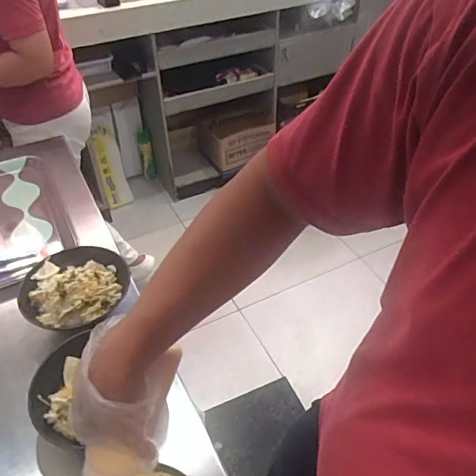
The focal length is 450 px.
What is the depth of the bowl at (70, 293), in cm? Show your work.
Opposite edges: (18, 292), (138, 292)
Physical size ≈ 20.9 cm
Apparent size = 138 - 18 = 120 px
Depth = focal length × physical size / apparent size = 450 × 20.9 / 120 = 78.4 cm
